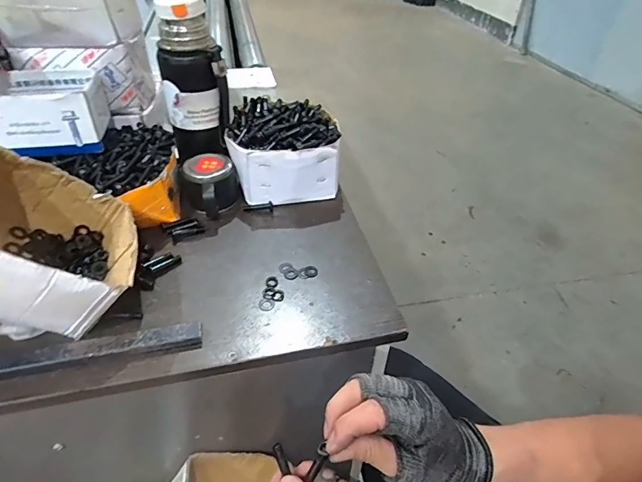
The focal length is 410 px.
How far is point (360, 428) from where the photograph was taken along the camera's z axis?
0.964 feet

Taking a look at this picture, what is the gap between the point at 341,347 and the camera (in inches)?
15.38

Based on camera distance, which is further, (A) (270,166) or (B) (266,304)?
(A) (270,166)

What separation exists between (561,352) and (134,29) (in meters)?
1.314

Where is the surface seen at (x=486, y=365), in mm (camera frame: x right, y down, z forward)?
(468, 351, 1156)

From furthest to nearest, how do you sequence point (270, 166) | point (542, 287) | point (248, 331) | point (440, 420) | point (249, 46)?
point (542, 287), point (249, 46), point (270, 166), point (248, 331), point (440, 420)

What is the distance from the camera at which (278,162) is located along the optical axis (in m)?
0.508

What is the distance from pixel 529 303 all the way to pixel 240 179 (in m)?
1.160

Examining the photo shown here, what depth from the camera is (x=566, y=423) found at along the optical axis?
0.388 meters

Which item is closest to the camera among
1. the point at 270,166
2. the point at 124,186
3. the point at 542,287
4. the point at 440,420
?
the point at 440,420

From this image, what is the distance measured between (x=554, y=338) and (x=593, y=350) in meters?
0.126

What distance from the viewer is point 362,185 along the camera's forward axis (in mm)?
1585

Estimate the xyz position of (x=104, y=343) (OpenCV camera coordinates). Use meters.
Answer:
(-0.195, 0.092, 0.370)

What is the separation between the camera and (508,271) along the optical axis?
1.429m

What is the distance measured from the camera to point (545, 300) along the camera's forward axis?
4.427ft

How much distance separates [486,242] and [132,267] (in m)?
1.404

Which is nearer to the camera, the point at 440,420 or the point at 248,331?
the point at 440,420

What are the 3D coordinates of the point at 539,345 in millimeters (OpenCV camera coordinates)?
(649, 312, 1216)

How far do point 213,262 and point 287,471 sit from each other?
0.232 meters

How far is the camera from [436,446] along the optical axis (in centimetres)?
30.1

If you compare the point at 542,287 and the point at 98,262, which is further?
the point at 542,287

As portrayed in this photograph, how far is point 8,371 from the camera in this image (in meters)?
0.346

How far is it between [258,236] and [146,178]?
144 millimetres
